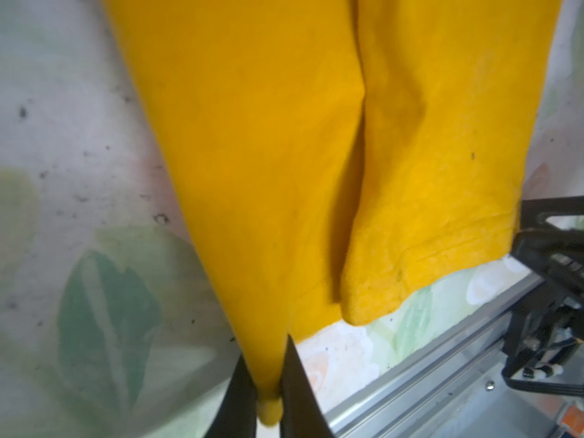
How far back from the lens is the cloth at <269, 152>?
0.072 m.
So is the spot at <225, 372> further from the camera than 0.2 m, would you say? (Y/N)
N
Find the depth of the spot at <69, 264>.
The spot at <69, 264> sits about 0.059 m away.
